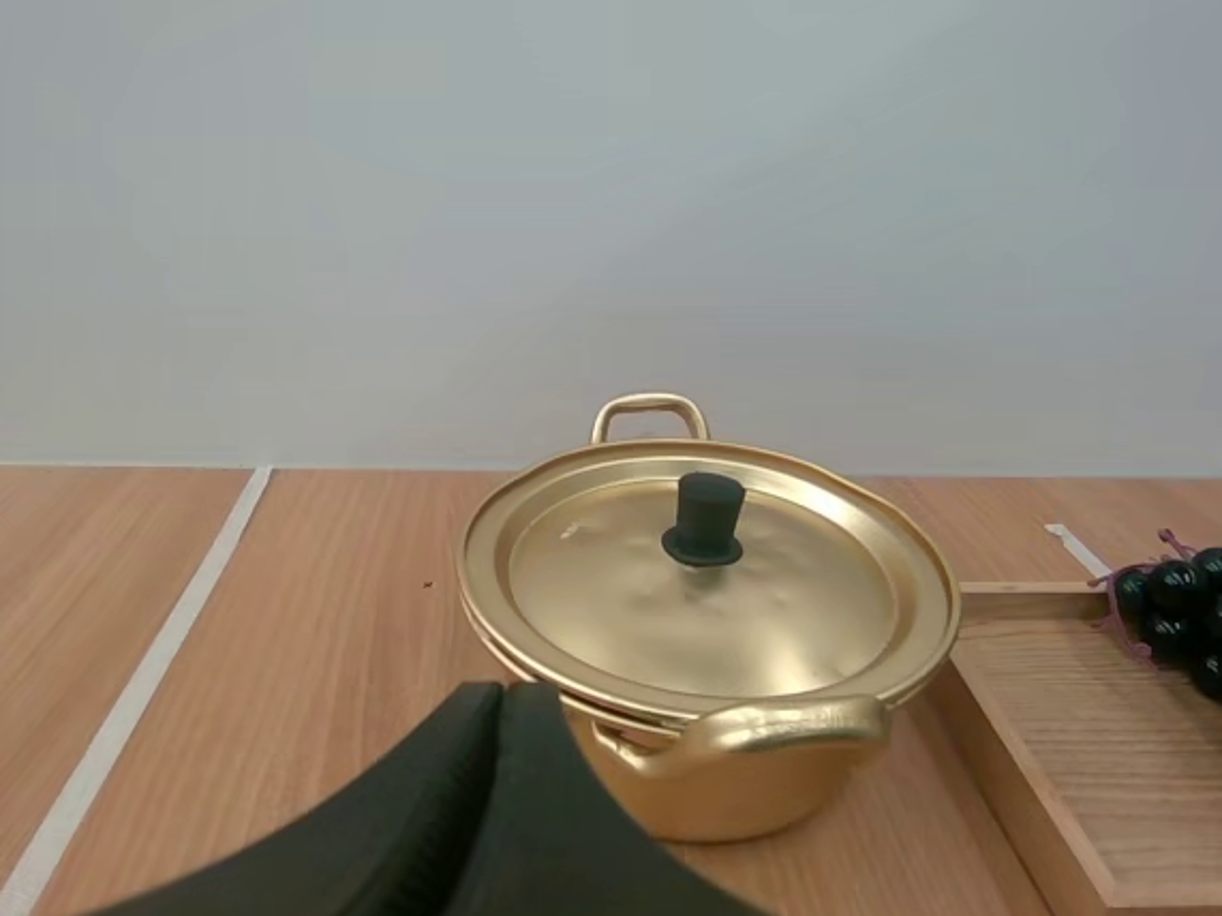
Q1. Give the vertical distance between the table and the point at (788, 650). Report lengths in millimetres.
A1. It's 74 millimetres up.

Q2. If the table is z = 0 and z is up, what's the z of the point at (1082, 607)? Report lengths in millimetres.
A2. Its height is 15 millimetres.

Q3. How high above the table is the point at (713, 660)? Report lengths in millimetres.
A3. Its height is 75 millimetres.

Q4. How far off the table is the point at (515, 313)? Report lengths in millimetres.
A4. Its height is 94 millimetres.

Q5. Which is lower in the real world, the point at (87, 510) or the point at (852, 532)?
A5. The point at (87, 510) is lower.

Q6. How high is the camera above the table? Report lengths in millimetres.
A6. The camera is at 229 millimetres.

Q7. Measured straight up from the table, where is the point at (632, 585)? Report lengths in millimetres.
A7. It's 76 millimetres up.

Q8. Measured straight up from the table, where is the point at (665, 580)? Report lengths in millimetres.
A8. Its height is 78 millimetres.

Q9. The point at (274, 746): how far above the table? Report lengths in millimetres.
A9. Its height is 0 millimetres.

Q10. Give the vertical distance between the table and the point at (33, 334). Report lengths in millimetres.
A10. Its height is 77 millimetres.

